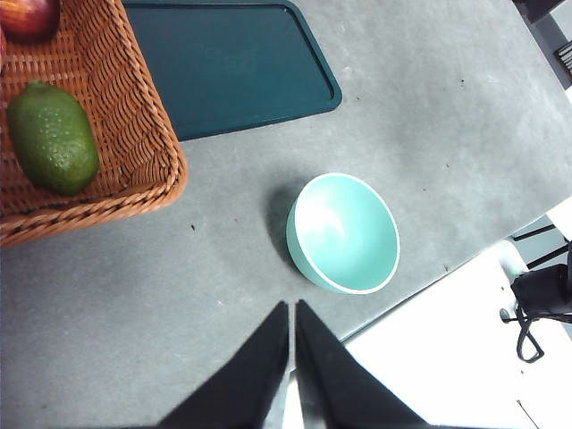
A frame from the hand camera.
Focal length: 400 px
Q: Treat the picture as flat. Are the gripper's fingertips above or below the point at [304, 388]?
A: above
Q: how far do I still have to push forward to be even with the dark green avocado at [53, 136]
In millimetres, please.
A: 172
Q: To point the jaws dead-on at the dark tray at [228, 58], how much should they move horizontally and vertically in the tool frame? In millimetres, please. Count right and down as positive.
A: -74, -76
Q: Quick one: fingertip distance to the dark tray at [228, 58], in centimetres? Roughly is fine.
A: 40
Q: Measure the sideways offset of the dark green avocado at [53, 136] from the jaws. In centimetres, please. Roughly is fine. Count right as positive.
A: -16
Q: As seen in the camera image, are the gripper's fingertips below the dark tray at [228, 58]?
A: yep
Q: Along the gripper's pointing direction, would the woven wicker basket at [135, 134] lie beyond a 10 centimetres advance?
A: yep
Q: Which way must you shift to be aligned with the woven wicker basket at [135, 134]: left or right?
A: left
